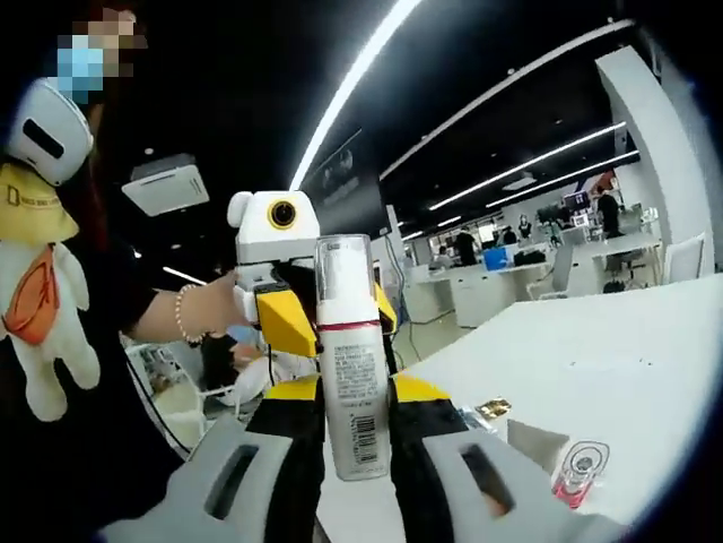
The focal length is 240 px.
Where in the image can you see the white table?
(633, 352)

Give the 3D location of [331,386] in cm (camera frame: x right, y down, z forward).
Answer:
(-1.2, 5.1, 9.8)

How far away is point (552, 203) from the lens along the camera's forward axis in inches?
151.02

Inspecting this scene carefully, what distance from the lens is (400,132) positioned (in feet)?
8.975

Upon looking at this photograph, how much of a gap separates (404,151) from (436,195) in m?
2.357

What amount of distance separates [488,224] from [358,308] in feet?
20.362

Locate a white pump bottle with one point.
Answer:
[351,362]

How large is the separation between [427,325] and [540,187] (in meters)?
4.460

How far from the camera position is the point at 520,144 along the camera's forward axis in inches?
120.16

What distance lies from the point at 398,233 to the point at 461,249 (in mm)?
1451

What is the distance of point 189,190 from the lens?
2.220 meters

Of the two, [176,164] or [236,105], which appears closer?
[236,105]

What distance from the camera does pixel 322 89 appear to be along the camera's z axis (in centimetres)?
176.1

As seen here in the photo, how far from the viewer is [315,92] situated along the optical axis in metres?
1.777

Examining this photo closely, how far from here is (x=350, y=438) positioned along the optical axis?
8.5 centimetres

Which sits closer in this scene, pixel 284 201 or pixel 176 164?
pixel 284 201

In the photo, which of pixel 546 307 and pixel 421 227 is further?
pixel 421 227

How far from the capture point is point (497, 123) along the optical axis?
2567mm

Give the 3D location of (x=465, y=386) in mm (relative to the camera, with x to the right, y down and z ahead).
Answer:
(270, 284, 505)
